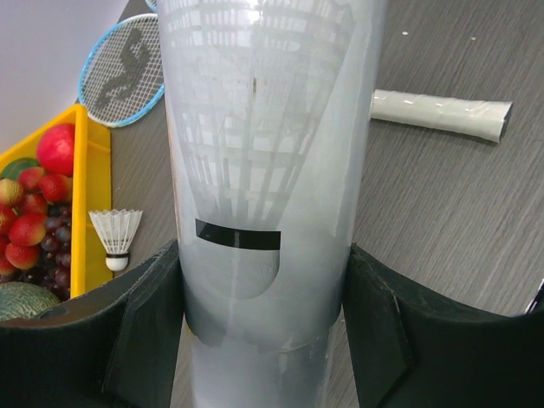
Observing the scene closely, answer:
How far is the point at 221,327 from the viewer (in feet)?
0.368

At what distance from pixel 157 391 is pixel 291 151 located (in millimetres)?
81

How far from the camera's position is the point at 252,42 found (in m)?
0.079

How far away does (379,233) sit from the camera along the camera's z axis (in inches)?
11.86

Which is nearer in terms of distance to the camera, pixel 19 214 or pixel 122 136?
pixel 19 214

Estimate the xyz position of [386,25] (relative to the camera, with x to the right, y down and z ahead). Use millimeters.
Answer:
(118, -183, 346)

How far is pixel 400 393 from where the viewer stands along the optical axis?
0.079 metres

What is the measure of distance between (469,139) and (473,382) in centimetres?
27.7

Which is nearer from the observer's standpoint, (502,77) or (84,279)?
(502,77)

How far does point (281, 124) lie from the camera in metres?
0.085

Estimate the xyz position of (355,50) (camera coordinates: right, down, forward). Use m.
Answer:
(0.021, -0.039, 0.086)

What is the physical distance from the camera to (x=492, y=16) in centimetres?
29.9

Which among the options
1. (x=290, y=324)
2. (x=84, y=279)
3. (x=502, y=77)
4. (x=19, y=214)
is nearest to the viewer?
(x=290, y=324)

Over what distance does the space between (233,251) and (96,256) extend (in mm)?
389

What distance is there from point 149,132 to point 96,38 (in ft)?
0.921

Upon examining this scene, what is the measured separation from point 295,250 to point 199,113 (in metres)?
0.047

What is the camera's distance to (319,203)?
3.79 inches

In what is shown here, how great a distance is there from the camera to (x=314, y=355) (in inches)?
4.78

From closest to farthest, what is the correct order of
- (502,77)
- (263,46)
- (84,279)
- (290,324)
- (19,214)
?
(263,46) < (290,324) < (502,77) < (84,279) < (19,214)

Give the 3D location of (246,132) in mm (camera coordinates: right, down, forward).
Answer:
(-6, -18, 86)

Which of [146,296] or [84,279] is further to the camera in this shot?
[84,279]

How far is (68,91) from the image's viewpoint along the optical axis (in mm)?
618

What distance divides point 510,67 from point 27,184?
22.69 inches
